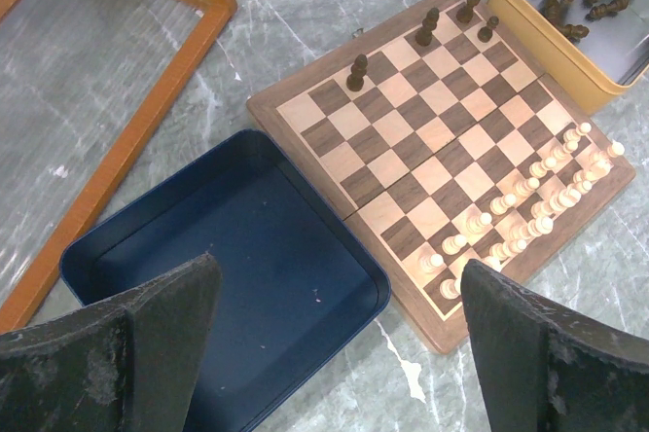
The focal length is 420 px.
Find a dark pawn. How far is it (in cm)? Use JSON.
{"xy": [361, 62], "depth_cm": 37.3}
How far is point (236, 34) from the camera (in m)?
0.43
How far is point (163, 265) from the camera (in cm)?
35.7
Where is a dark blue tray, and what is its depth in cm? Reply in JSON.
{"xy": [237, 208], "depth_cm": 38.1}
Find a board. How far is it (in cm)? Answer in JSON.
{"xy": [415, 147], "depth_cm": 40.1}
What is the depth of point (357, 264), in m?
0.38
